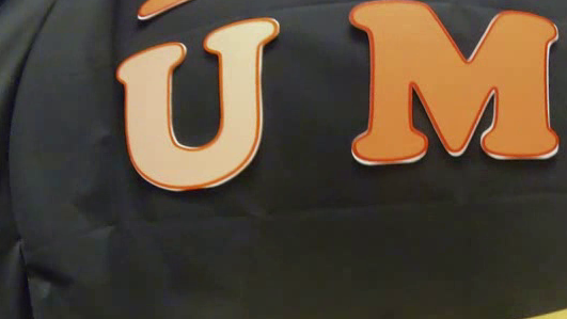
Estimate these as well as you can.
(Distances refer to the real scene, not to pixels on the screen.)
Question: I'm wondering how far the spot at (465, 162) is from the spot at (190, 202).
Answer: 17.9 in

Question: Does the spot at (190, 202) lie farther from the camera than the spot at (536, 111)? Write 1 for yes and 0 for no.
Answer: 1

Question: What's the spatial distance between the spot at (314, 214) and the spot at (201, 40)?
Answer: 15.6 in

